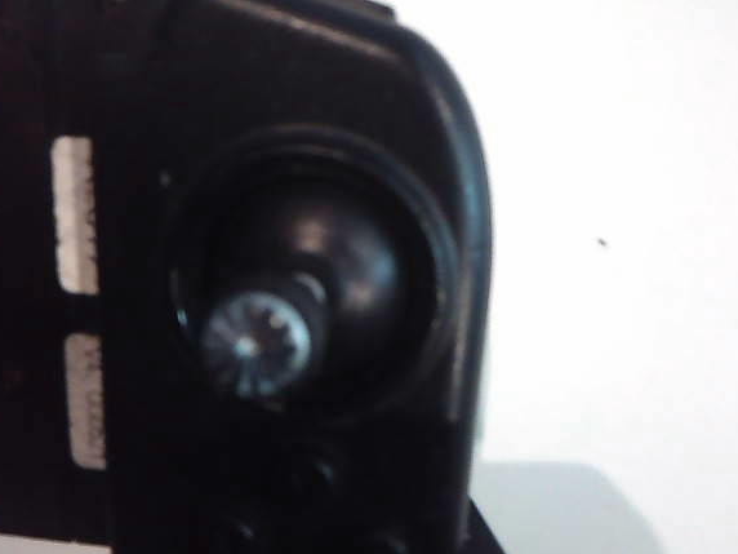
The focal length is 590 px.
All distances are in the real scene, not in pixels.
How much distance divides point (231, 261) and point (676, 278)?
7.2 centimetres

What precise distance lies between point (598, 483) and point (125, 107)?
3.90 inches

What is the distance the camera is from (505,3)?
92 mm

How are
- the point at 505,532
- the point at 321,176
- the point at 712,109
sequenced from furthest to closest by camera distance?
the point at 505,532 > the point at 712,109 > the point at 321,176

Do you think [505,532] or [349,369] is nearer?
[349,369]

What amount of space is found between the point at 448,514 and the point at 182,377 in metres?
0.037

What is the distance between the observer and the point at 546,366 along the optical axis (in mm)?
104

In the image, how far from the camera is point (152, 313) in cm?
7.2

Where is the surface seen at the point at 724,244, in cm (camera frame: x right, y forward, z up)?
(5.7, 9.4, 0.5)

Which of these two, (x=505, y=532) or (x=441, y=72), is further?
(x=505, y=532)

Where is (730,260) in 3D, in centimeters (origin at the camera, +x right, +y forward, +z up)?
(5.9, 9.4, 0.3)

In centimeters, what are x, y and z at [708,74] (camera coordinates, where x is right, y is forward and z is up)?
(5.2, 8.9, 3.1)

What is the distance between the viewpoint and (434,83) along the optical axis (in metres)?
0.065

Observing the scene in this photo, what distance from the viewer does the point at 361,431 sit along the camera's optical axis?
70 mm

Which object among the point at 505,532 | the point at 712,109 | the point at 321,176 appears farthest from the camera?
the point at 505,532

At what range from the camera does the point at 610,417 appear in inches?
4.11

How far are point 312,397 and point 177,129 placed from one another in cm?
3.5

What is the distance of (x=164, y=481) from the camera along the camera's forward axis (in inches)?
2.96

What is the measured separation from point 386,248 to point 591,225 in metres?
0.047

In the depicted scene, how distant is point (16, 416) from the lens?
90mm

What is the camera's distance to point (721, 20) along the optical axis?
8.7cm

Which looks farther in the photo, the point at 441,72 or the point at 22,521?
the point at 22,521
